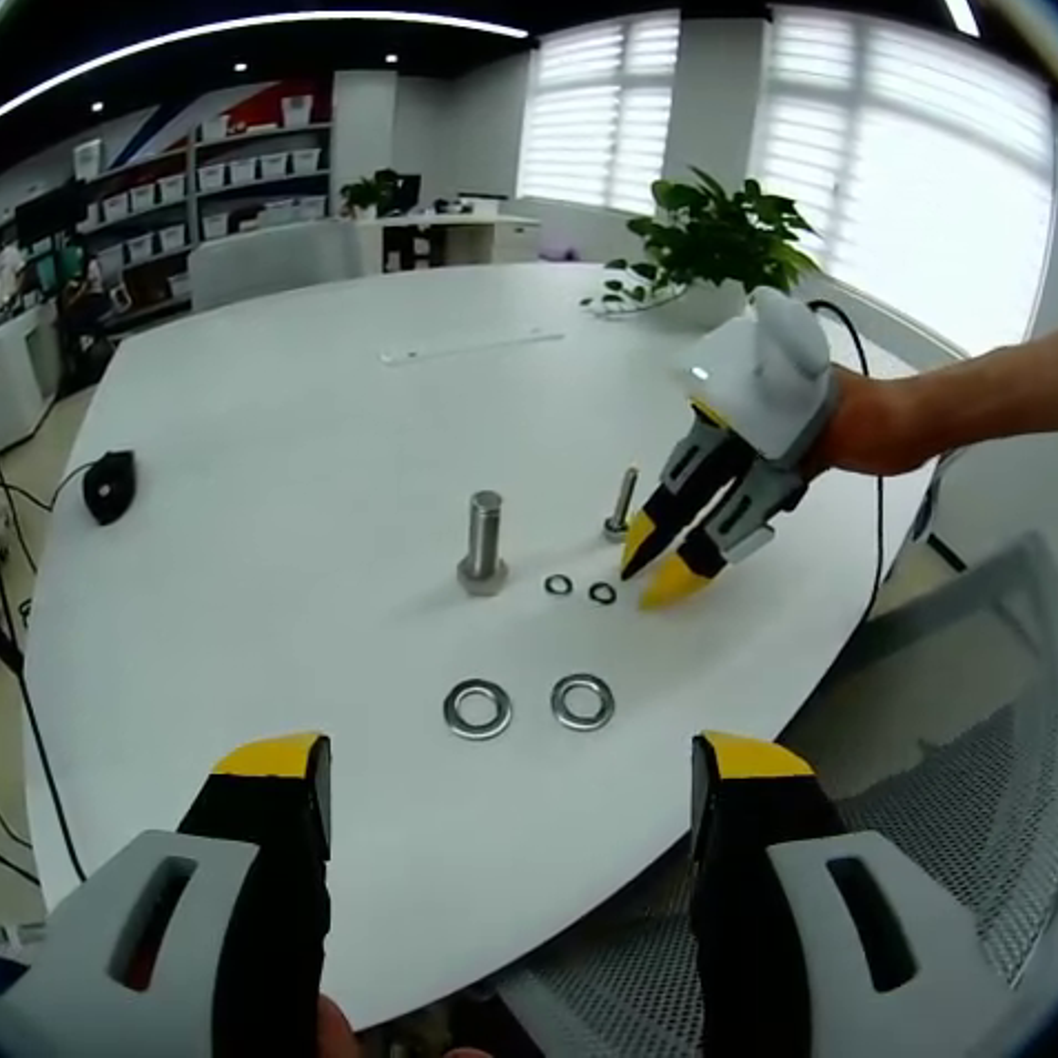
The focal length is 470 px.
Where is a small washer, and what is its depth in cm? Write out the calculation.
Location: (477, 686)
Edge pixels: (444, 709), (511, 709)
Span in the image = 511 - 444 = 67 px
True span ≈ 3.6 cm
Depth = focal length · true span / span in the image = 470 · 3.6 / 67 = 25.3 cm
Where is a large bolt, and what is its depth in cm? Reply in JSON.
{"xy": [482, 571], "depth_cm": 29.5}
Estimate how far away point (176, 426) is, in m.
0.45
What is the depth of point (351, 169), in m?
3.03
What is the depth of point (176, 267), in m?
2.74
